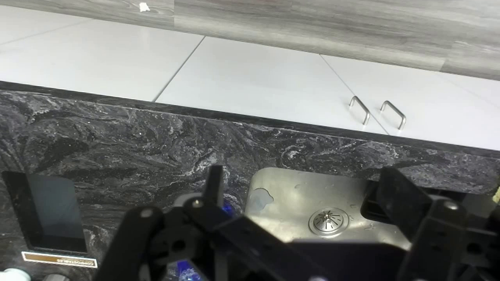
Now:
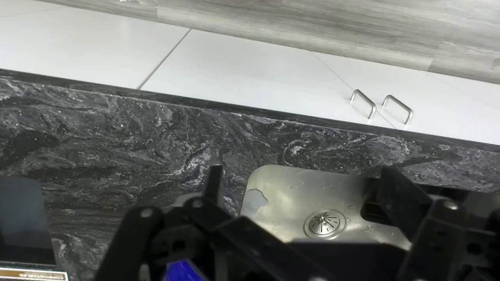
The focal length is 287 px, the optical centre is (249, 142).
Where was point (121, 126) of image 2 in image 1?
[139, 134]
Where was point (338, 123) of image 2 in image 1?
[331, 130]
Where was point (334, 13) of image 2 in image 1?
[344, 16]
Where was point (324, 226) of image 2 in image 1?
[328, 223]
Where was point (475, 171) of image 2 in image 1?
[464, 174]
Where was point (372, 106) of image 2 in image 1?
[367, 113]
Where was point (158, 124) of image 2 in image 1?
[170, 132]
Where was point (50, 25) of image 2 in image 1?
[79, 40]
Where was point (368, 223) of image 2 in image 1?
[371, 222]
